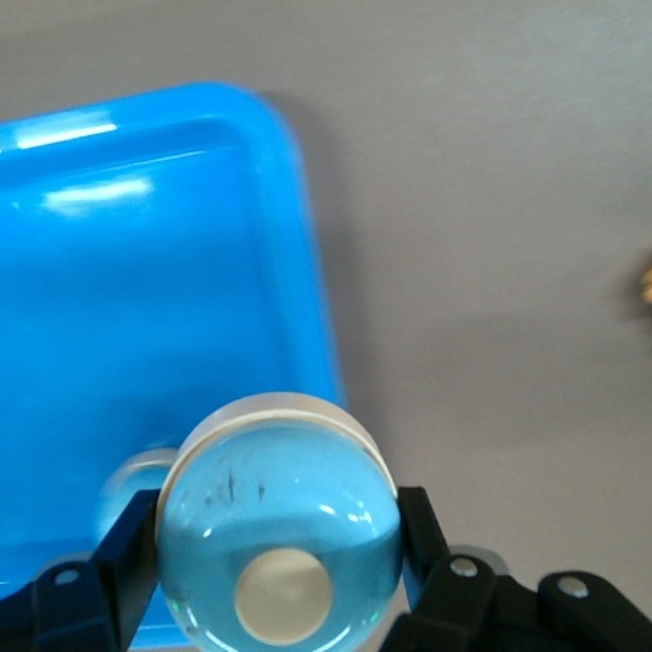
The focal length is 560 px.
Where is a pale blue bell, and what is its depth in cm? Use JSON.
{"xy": [279, 529], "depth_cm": 11.9}
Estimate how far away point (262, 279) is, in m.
0.264
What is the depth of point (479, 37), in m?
0.234
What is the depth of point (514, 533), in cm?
28.6
